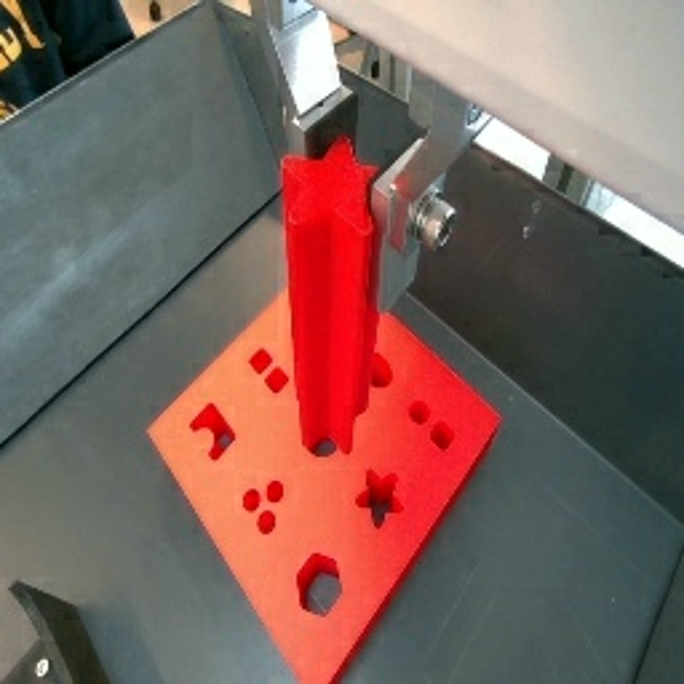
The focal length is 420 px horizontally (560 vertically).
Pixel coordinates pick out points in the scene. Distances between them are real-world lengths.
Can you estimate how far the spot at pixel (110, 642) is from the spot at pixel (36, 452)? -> ~182 mm
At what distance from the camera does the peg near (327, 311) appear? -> ~143 mm
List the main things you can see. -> I can see metal gripper fingers, a long red star-shaped peg, a red board with holes and a dark grey bin.
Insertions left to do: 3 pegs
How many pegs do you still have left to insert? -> I have 3 pegs left to insert.
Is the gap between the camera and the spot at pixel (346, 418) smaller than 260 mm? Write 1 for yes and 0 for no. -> 1
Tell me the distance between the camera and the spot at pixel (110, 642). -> ~355 mm
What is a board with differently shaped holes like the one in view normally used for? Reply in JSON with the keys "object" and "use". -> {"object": "board with shaped holes", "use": "fitting matching pegs into its holes"}
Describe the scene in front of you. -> My metal gripper is holding a long red piece with a star-shaped cross-section upright over a red board with variously shaped holes. The board lies on the dark grey floor of a bin with raised sides. Part of someone's dark clothing with yellow markings shows in the top left corner.
